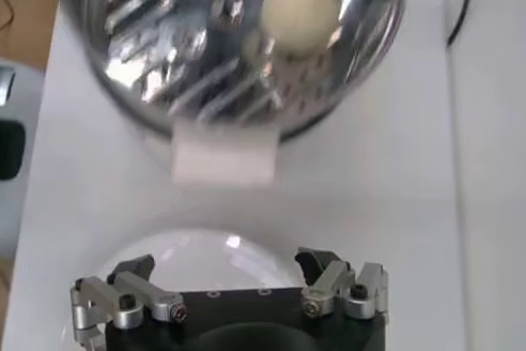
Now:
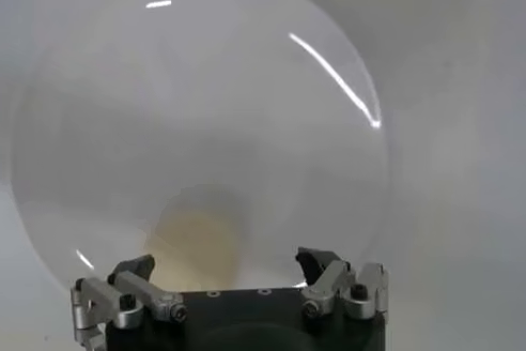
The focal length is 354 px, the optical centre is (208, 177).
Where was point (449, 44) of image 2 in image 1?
[345, 229]
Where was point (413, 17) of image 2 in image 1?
[315, 216]
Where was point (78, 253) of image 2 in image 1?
out of view
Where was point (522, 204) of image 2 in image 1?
[423, 336]
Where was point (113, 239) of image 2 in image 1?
out of view
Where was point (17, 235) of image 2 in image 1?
out of view
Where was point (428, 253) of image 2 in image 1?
out of view
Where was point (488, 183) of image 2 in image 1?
[394, 326]
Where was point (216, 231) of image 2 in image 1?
out of view
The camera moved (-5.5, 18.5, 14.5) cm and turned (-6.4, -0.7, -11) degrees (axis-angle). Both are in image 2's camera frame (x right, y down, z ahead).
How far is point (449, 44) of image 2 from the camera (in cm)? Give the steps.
In image 1: (345, 229)
Lens distortion: small
With the camera's turn undone = (345, 229) rotated by (6.4, 0.7, 11) degrees = (339, 215)
Shift in y = 215 − 44 = 171 px
Pixels from centre = 215 − 177 = 38 px
Depth = (focal length × move down − pixels from centre × move ahead) ÷ shift = (354 × 18.5 − 38 × 14.5) ÷ 171 = (6549 − 551) ÷ 171 = 5998 ÷ 171 = 35.1 cm
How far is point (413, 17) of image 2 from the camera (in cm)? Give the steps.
In image 1: (315, 216)
Lens distortion: small
With the camera's turn undone = (315, 216) rotated by (6.4, 0.7, 11) degrees = (313, 197)
Shift in y = 197 − 17 = 180 px
Pixels from centre = 197 − 177 = 20 px
Depth = (focal length × move down − pixels from centre × move ahead) ÷ shift = (354 × 18.5 − 20 × 14.5) ÷ 180 = (6549 − 290) ÷ 180 = 6259 ÷ 180 = 34.8 cm
